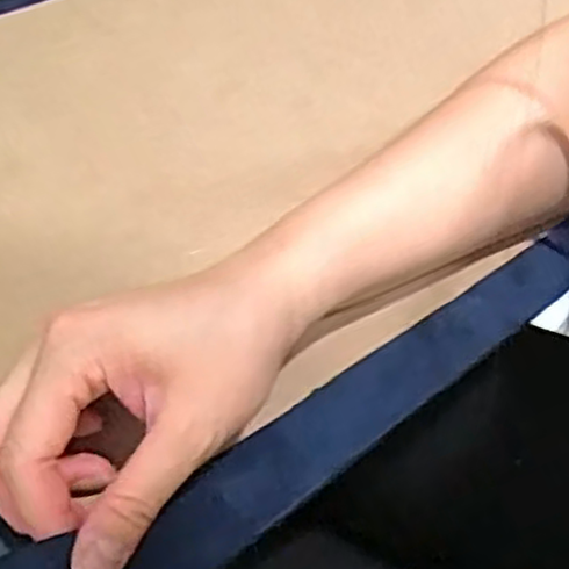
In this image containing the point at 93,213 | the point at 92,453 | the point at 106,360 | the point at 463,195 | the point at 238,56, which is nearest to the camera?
the point at 106,360

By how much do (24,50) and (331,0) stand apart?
0.678ft

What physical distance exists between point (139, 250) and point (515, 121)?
0.611 feet

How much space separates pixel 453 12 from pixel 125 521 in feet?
1.395

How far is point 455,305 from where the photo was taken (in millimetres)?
387

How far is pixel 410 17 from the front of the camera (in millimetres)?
571

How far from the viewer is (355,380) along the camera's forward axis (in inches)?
14.33

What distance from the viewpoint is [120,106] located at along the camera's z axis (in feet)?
1.608

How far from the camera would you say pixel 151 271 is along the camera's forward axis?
1.318 feet

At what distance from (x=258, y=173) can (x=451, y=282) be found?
4.78 inches

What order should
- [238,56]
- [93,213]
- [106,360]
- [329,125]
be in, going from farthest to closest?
[238,56]
[329,125]
[93,213]
[106,360]

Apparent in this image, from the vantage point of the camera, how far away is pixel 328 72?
0.515m

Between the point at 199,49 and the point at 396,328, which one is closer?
the point at 396,328

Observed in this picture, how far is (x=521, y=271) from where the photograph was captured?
39.8 cm

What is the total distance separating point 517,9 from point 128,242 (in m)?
0.336

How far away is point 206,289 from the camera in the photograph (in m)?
0.316

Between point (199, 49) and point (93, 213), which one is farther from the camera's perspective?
point (199, 49)

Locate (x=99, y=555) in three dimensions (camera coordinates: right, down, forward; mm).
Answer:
(-60, 88, 292)

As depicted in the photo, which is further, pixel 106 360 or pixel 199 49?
pixel 199 49

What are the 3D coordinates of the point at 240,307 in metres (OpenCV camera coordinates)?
(-0.016, 0.008, 0.314)

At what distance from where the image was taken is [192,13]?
55.5 cm

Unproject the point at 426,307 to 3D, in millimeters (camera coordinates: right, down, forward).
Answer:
(66, 10, 391)

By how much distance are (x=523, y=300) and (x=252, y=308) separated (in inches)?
5.59
